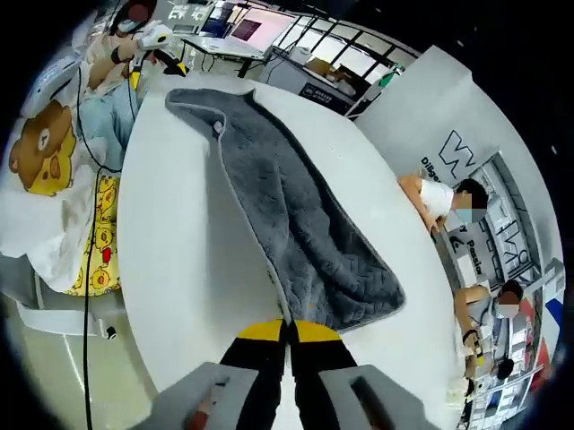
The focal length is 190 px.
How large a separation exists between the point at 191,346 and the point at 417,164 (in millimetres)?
2797

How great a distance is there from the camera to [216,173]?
0.304 m

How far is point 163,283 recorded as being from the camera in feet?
0.605

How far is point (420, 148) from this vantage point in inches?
75.19

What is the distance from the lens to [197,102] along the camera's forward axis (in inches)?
13.94

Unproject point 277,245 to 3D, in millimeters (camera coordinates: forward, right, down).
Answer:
(277, -16, 24)

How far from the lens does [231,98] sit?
44.0cm

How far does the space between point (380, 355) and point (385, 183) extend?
70.6cm

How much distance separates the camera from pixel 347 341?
27.3 centimetres

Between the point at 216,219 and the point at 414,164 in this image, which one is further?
the point at 414,164

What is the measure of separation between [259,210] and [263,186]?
0.052 m

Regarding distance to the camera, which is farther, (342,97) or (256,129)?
(342,97)

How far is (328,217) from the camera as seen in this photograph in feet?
1.223

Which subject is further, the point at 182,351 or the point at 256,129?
the point at 256,129

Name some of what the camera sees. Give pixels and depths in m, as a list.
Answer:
- towel [296, 225]: 0.325 m
- table [179, 206]: 0.241 m

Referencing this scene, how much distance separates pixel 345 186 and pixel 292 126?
0.260 metres

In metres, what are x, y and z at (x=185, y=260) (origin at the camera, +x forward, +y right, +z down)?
(0.213, -0.132, 0.039)

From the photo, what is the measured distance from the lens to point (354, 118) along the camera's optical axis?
239.7 cm
